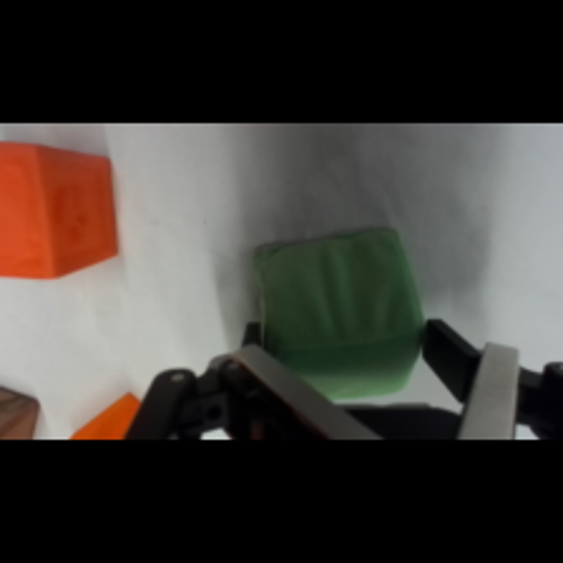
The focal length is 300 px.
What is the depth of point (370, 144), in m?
0.159
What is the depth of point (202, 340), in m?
0.191
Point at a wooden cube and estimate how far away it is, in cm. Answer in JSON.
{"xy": [56, 214], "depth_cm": 13.0}
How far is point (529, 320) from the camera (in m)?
0.183
